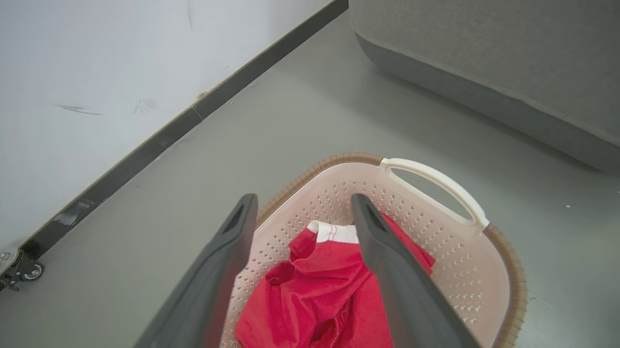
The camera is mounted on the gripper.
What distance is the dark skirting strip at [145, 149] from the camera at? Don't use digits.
fifty-six centimetres
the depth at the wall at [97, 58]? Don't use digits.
forty centimetres
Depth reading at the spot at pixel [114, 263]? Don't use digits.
forty-seven centimetres
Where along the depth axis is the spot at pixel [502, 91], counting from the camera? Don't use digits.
thirty-three centimetres
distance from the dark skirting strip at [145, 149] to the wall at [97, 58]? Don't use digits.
twenty-one centimetres
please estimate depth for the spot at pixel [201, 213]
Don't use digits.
forty-nine centimetres
